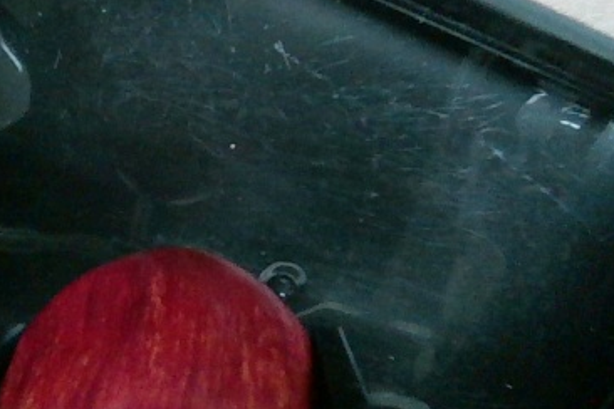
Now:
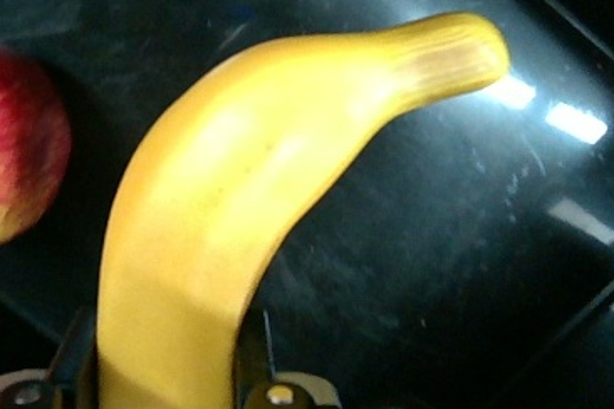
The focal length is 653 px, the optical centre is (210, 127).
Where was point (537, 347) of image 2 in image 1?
out of view
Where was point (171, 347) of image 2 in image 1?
out of view
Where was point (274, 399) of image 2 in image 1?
on the gripper
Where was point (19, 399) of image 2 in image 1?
on the gripper
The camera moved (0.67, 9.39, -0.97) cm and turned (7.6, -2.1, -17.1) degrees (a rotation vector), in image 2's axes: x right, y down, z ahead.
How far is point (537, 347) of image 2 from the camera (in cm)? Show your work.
Same point in image 1: out of view, so can't triangulate
Estimated depth ≈ 24.6 cm
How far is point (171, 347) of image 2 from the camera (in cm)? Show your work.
Same point in image 1: out of view, so can't triangulate
Estimated depth ≈ 13.1 cm
